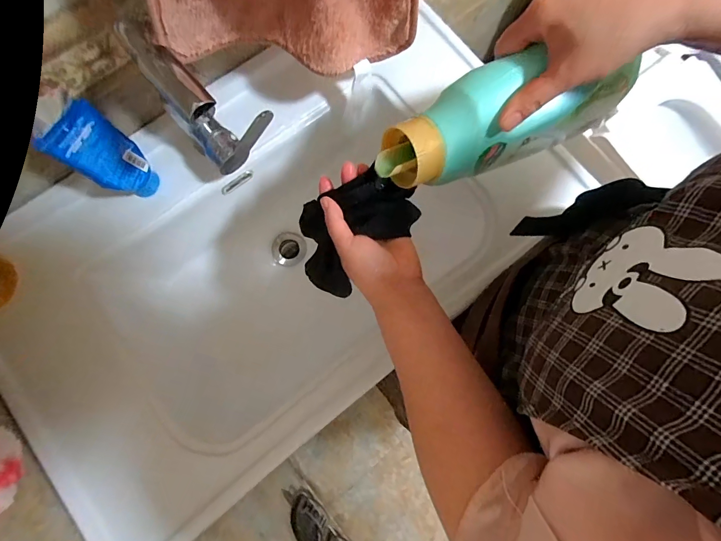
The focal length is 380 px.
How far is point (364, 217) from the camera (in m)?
0.37
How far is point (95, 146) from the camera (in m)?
0.44
